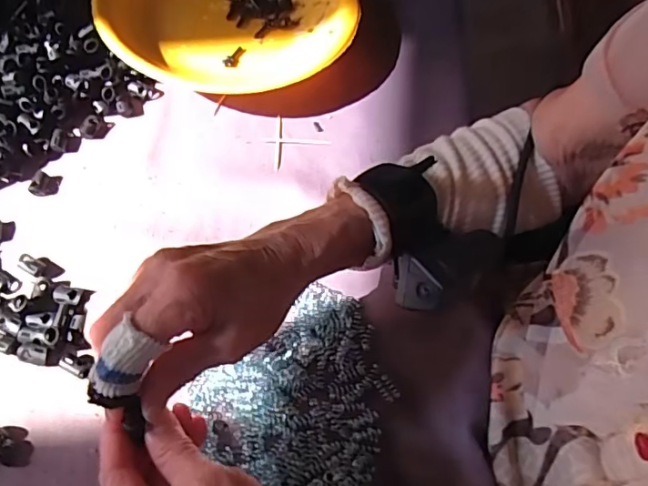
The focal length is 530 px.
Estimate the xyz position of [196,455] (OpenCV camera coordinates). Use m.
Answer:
(-0.060, 0.098, 0.241)

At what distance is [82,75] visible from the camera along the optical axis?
434 millimetres

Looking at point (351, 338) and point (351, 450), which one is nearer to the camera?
point (351, 450)

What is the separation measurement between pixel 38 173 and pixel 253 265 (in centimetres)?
25.4

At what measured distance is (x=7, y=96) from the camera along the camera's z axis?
40.6 cm

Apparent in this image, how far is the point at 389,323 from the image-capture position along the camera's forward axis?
0.389m

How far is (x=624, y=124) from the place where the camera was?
11.57 inches

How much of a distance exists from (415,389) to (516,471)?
0.072 m

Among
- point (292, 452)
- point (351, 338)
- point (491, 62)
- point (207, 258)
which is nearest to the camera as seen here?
point (207, 258)

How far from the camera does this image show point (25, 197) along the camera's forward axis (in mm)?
394

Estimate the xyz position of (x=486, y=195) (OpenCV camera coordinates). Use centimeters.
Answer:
(9.7, -3.1, 35.3)

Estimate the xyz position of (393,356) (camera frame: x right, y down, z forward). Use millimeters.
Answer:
(44, 77, 380)

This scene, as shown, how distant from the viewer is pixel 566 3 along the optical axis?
146.3 centimetres

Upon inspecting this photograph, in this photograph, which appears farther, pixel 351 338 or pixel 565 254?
pixel 351 338

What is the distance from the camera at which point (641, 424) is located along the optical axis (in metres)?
0.262

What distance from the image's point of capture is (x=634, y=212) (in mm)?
274

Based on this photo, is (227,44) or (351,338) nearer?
(351,338)

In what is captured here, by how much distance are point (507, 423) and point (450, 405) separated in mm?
34

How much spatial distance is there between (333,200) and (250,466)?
174 millimetres

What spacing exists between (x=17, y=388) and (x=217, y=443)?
0.140 meters

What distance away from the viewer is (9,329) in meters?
0.338

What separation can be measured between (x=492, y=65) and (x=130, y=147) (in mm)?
1137

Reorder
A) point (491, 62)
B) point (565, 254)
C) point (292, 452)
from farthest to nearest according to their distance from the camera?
1. point (491, 62)
2. point (292, 452)
3. point (565, 254)
